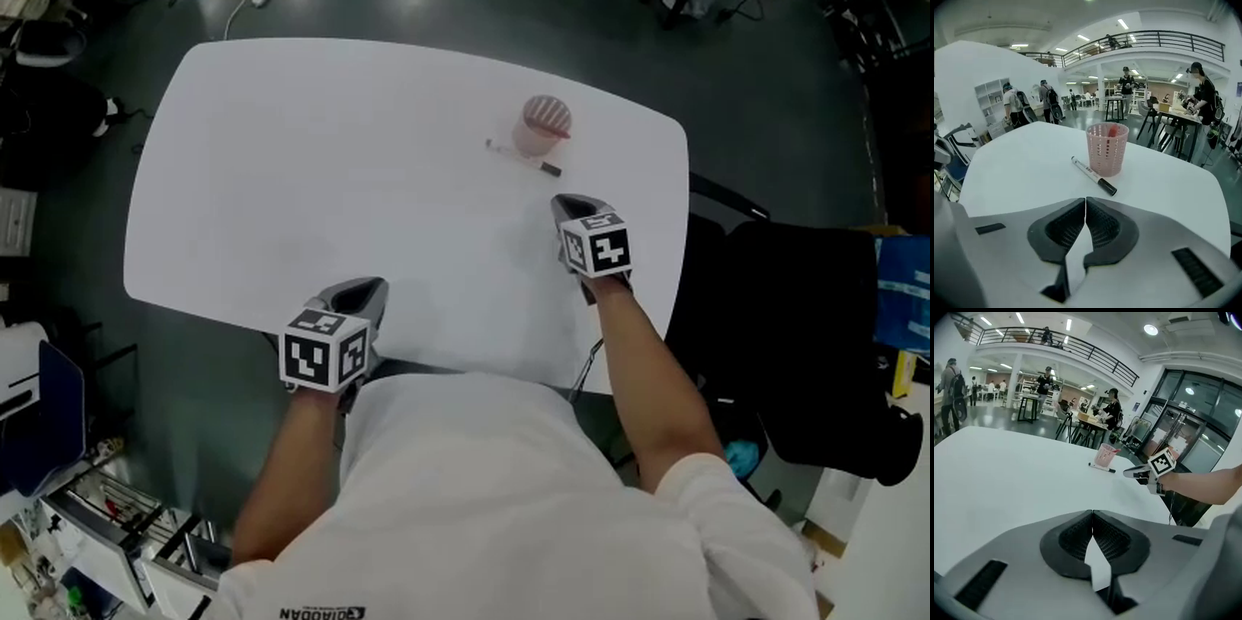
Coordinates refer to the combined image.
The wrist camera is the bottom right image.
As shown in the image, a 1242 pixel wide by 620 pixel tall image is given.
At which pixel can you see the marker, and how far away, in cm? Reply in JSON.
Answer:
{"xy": [1101, 468], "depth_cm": 44.3}

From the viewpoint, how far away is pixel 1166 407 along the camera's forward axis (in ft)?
8.143

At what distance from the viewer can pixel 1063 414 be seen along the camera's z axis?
1756 mm

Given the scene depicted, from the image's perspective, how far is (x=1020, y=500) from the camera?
0.647ft

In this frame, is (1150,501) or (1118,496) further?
(1150,501)

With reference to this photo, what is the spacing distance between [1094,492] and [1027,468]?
0.252m

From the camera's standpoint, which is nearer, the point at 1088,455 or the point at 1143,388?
the point at 1088,455

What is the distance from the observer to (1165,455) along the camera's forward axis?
221mm

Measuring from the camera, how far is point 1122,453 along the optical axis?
338.2cm

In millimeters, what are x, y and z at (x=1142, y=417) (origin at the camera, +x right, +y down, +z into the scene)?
(2530, -2221, 3505)

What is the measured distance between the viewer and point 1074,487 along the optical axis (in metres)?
0.299

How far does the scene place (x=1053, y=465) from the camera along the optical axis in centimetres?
34.2

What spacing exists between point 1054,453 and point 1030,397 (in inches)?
106.79

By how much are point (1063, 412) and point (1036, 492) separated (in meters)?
2.193

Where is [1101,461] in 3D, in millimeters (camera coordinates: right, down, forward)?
(66, -22, 440)

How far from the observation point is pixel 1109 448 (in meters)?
0.463

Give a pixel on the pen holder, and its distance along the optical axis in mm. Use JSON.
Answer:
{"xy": [1105, 455], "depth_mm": 422}

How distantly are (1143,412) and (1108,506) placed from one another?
488.4 centimetres

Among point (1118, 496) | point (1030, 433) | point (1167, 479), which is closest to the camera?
point (1167, 479)
